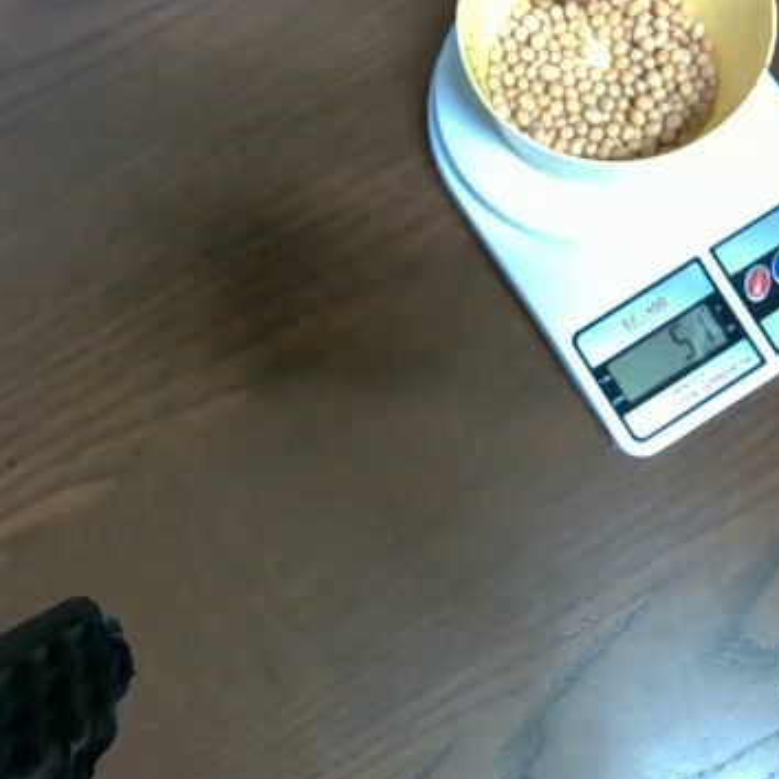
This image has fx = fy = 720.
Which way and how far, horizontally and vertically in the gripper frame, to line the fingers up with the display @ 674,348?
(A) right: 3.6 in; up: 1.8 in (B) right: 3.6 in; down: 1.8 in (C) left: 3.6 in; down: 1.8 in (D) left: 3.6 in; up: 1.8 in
(B) right: 3.6 in; down: 1.8 in

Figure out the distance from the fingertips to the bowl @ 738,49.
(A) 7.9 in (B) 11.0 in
(B) 11.0 in

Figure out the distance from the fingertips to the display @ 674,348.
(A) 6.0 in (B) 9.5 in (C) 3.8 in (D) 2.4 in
(B) 9.5 in

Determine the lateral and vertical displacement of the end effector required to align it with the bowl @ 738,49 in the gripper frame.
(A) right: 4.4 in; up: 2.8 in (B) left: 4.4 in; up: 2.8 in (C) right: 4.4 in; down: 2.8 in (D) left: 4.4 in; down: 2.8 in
(A) right: 4.4 in; up: 2.8 in

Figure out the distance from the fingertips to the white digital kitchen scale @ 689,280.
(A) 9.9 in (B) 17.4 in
(A) 9.9 in

